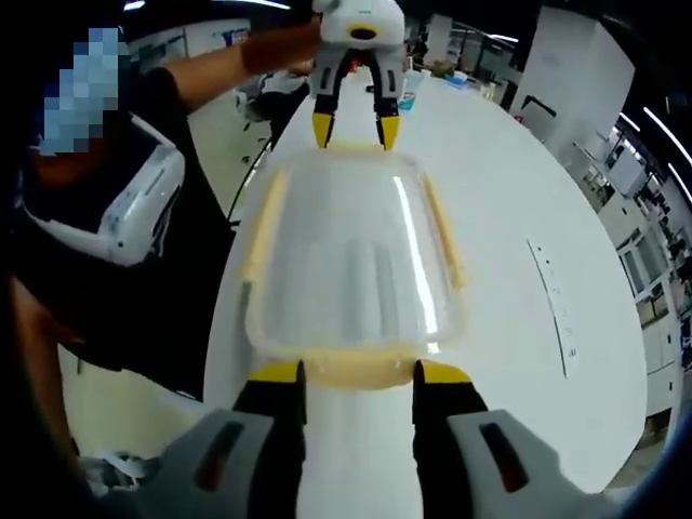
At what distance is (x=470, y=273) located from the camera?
1.089ft

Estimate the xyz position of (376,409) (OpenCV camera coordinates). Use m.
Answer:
(0.022, 0.170, 0.225)

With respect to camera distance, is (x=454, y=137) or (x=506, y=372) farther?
(x=454, y=137)

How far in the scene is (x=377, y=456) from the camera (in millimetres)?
192

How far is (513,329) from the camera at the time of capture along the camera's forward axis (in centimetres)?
28.3

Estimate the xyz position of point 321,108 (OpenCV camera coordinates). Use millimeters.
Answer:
(-36, -156, 190)

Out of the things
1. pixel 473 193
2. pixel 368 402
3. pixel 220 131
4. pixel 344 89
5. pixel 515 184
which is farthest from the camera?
pixel 220 131

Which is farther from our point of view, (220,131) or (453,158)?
(220,131)

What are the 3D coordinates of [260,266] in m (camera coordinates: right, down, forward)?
(-0.070, 0.003, 0.154)

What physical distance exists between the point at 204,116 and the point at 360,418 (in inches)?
154.23

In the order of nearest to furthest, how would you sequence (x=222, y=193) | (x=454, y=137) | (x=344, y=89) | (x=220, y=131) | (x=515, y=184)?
(x=515, y=184) < (x=454, y=137) < (x=344, y=89) < (x=222, y=193) < (x=220, y=131)

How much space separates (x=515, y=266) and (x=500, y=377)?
0.671ft

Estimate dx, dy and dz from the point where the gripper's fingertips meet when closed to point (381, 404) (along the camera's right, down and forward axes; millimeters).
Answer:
(16, 110, 101)

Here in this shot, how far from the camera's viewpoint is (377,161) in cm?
22.3

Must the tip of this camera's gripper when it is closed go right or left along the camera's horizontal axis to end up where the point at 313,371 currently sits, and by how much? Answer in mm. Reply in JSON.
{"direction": "left", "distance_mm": 36}

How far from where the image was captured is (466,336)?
277mm

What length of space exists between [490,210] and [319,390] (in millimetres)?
456

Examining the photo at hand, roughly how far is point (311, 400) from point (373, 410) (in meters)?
0.072

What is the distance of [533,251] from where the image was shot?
14.52 inches

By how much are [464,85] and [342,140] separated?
1.320 meters

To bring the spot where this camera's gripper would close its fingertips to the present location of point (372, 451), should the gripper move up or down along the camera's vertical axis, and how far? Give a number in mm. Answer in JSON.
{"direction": "down", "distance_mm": 162}

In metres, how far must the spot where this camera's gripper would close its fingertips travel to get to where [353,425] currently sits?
0.158

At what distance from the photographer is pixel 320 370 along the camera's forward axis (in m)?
0.113

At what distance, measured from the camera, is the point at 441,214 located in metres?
0.178

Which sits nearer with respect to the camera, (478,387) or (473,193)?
(478,387)

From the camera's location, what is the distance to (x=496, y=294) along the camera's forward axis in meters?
0.314

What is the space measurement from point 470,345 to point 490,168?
496mm
